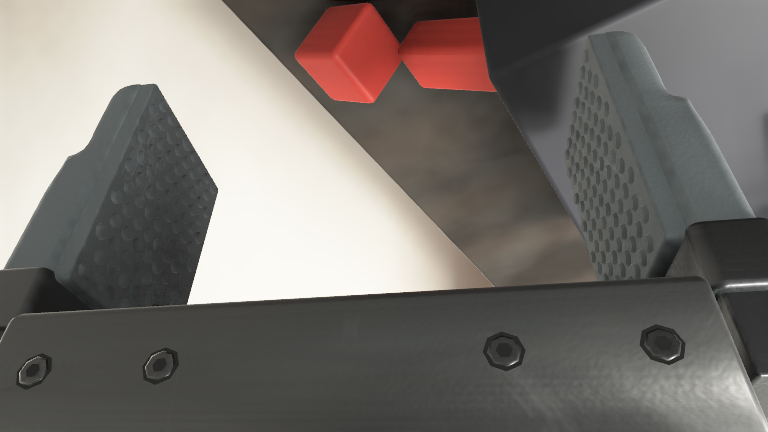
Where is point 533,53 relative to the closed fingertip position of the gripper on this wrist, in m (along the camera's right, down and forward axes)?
(0.039, -0.017, -0.001)

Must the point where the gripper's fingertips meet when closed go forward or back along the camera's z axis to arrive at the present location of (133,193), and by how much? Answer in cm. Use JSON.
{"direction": "back", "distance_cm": 2.1}

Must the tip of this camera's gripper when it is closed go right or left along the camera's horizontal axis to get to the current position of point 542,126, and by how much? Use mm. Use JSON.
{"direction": "right", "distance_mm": 46}

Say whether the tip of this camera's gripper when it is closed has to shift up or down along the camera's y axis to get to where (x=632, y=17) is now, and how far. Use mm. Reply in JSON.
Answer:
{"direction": "up", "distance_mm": 22}

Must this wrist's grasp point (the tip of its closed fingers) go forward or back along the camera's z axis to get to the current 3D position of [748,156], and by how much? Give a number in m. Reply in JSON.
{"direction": "forward", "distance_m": 0.024}

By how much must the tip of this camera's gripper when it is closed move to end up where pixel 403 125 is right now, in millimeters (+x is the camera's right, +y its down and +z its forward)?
(10, -14, 83)

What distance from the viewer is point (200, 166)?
138 millimetres

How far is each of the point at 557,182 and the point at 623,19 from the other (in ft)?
0.182

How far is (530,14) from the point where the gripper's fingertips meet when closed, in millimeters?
51

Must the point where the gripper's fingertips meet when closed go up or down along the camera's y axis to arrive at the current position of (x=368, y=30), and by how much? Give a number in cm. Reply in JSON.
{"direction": "up", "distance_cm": 3.3}

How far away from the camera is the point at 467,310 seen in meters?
0.066

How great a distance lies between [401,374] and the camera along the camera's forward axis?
0.062m

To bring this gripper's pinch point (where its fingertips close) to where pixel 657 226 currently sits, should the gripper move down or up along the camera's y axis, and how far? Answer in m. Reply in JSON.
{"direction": "down", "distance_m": 0.024}

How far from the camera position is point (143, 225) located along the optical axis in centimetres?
11.0

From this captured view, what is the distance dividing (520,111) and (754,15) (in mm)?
55

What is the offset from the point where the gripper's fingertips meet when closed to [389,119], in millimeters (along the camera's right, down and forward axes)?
(5, -16, 80)

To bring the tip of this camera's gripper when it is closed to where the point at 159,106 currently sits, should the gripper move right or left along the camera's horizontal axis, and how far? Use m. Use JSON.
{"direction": "left", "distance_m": 0.049}

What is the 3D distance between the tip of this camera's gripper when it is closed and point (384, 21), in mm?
63

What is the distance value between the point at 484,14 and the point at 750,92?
71 mm

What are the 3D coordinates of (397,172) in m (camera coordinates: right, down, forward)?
(0.006, -0.019, 0.234)
